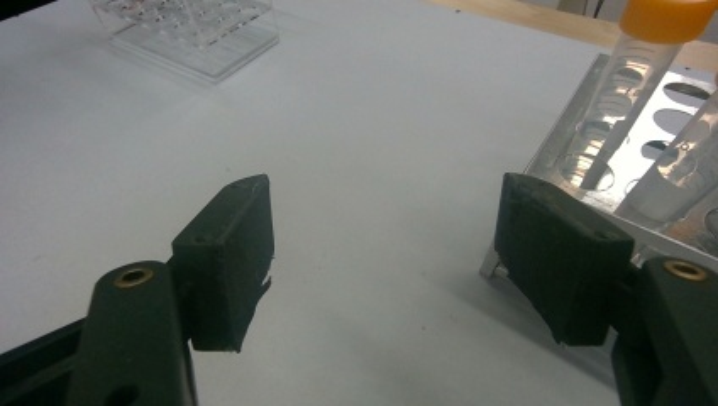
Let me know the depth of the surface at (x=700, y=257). 0.111 m.
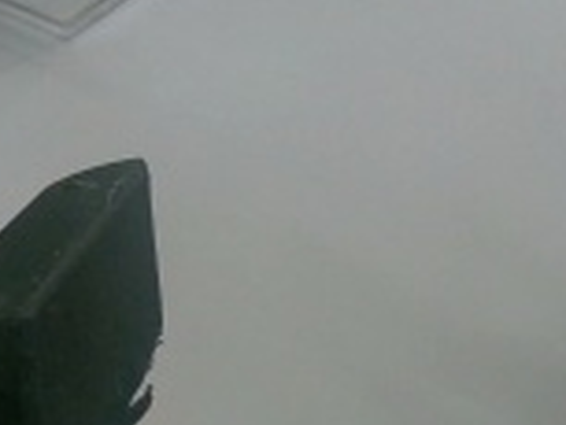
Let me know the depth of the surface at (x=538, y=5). 0.295 m.
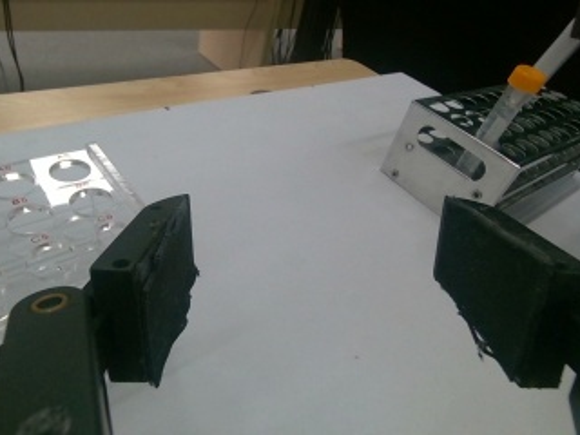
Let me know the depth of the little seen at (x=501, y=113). 0.294 m.
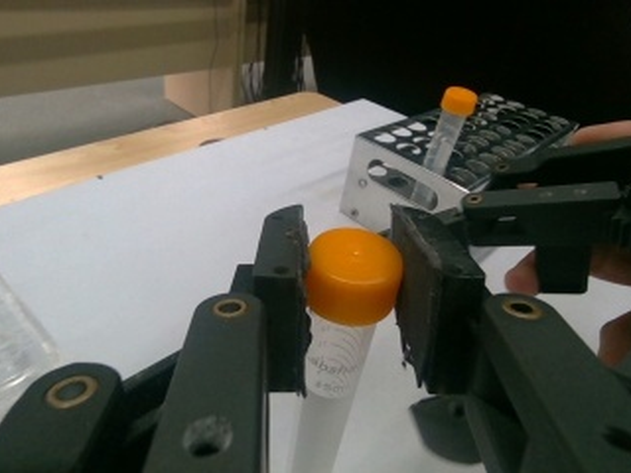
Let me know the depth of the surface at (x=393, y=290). 0.094 m.
